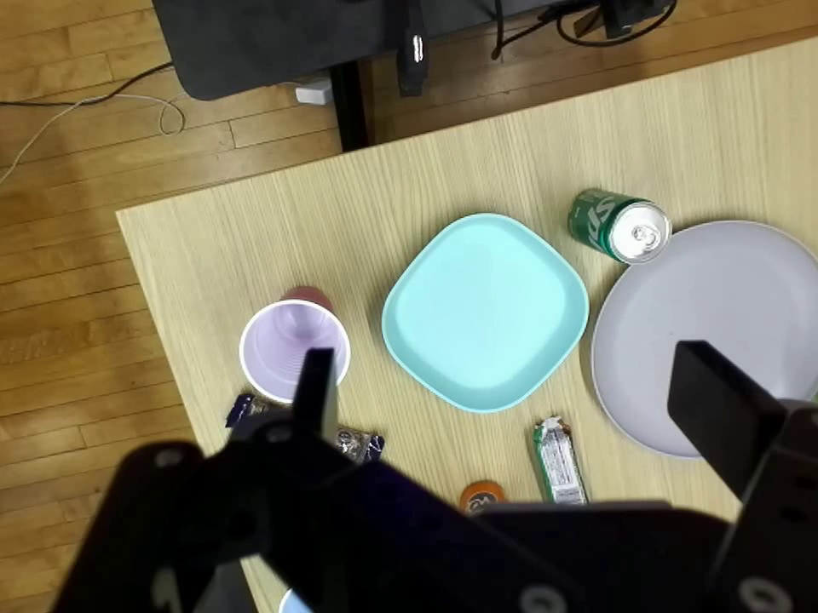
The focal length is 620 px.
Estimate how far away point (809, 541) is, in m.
0.08
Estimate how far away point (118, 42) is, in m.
1.21
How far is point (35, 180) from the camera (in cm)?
128.0
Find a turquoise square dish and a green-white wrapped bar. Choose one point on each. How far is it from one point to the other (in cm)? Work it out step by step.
Turquoise square dish: pixel (486, 311), depth ≈ 65.1 cm
Green-white wrapped bar: pixel (561, 464), depth ≈ 67.4 cm
Difference in the image plane ≈ 18.6 cm
Depth difference = 67.4 − 65.1 = 2.3 cm
Distance = √(difference in the image plane² + depth difference²) = √(18.6² + 2.3²) = 18.7 cm
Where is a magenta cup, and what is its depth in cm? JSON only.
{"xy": [283, 335], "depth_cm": 63.8}
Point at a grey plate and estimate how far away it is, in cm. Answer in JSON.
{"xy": [749, 281], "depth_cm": 65.1}
